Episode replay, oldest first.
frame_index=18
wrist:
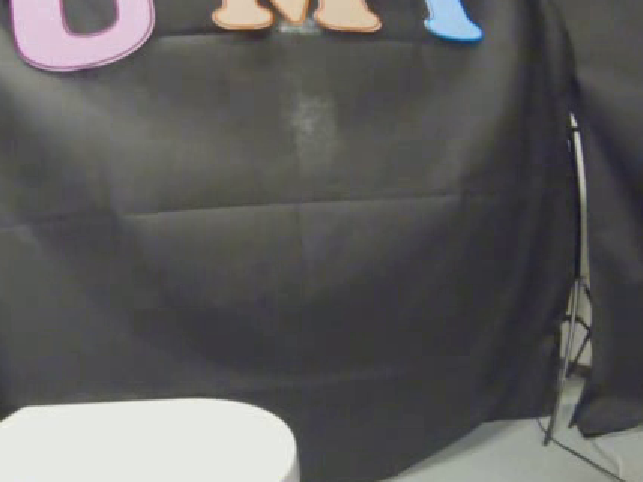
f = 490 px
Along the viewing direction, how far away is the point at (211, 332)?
It's 82.6 centimetres away.
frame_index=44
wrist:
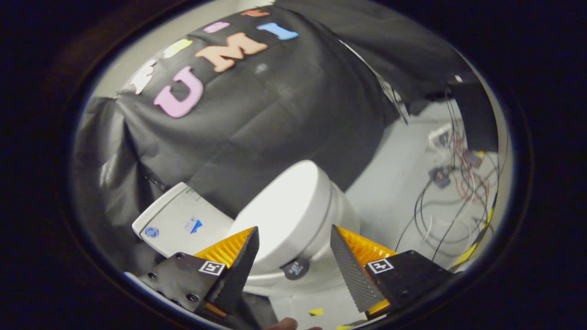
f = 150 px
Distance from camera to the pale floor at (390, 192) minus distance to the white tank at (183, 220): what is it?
Approximately 32.2 centimetres.
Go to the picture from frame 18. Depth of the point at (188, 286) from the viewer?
80.7 centimetres, roughly.
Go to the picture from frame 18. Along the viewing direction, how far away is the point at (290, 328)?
It's roughly 87.4 centimetres from the lens.
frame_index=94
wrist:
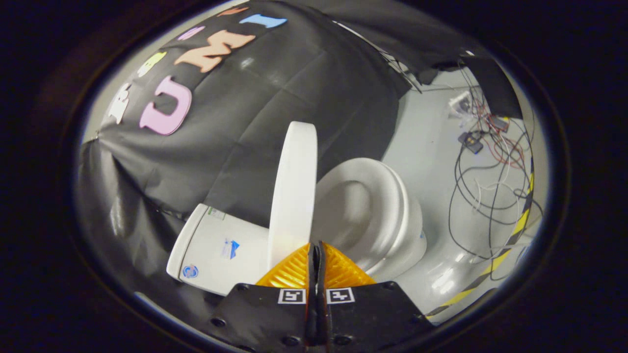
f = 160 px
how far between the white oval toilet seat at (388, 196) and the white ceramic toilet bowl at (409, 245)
I get 10.6 centimetres.
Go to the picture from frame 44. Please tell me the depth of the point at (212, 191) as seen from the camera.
The depth is 69.9 centimetres.
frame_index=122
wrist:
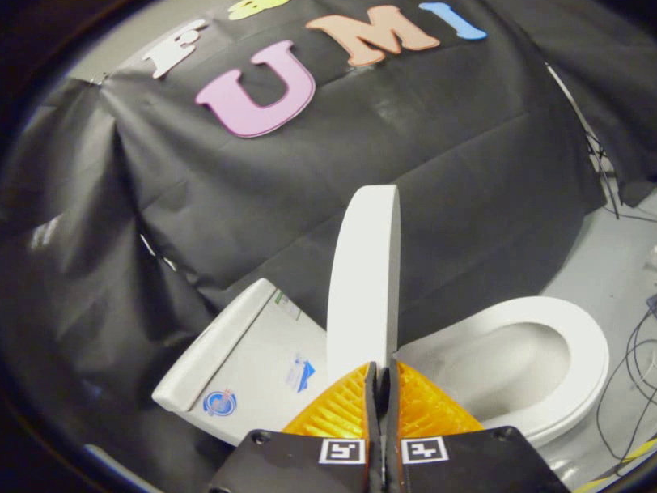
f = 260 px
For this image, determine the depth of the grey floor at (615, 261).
It's about 56.4 centimetres away.
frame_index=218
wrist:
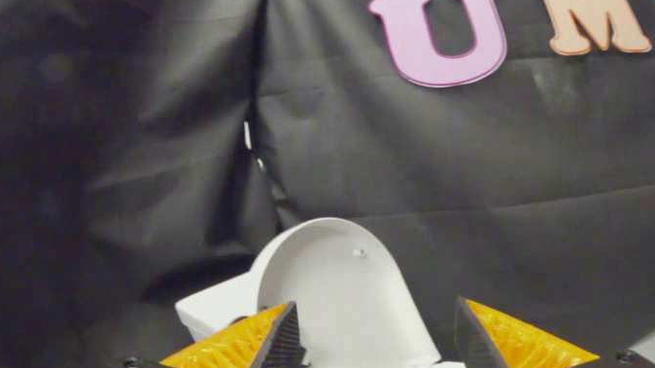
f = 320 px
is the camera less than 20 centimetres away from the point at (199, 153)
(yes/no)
no
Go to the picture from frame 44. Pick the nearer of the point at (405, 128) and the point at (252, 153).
Pretty sure it's the point at (252, 153).
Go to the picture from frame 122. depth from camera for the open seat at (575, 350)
Estimated at 20.1 centimetres.
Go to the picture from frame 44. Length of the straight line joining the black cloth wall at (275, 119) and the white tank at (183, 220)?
62.4 centimetres
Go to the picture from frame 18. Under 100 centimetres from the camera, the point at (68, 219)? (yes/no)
yes
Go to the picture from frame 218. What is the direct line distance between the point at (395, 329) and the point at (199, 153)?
Around 50.4 centimetres.
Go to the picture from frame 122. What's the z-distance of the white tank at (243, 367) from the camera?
30.5 centimetres.
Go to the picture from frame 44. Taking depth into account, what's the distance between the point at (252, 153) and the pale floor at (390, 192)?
I'd say 73.6 centimetres.
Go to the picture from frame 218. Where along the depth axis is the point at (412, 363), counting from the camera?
48.7 centimetres or so.
